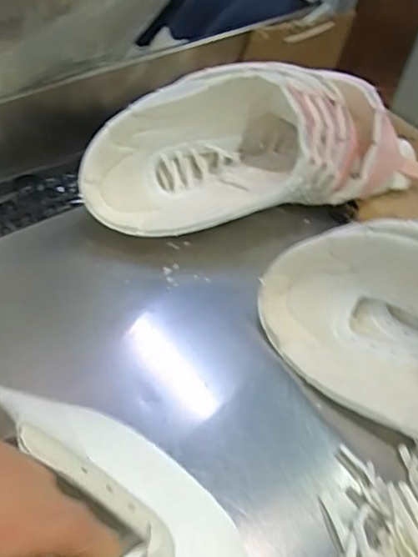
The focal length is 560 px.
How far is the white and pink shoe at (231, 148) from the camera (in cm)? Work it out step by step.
Edge pixels: (79, 177), (389, 115)
Actual size parallel to the image plane ≈ 32.5 cm
Size in pixels = √((389 − 79)² + (177 − 115)²) = 316 px
Depth = focal length × actual size / size in pixels = 560 × 32.5 / 316 = 57.6 cm
